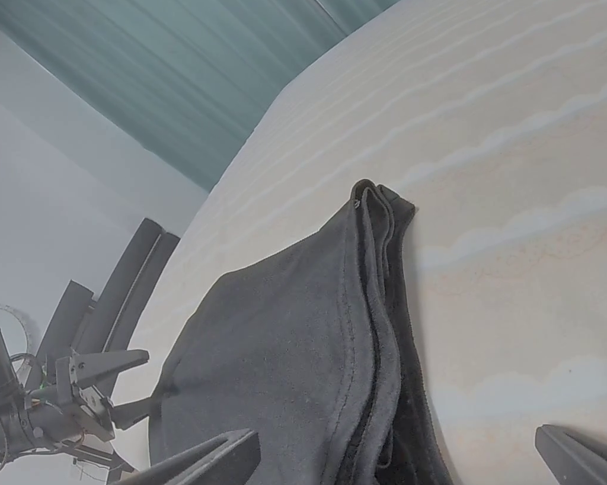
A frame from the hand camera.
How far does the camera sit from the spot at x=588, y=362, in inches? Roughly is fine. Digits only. 3
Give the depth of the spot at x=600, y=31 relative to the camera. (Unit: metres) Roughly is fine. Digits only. 0.14
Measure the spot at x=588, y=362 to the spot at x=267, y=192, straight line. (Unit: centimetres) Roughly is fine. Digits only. 43
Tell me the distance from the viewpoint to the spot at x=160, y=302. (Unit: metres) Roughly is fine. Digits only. 0.63
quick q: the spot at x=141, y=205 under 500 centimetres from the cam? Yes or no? Yes.
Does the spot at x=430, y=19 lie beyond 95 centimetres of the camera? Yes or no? No.
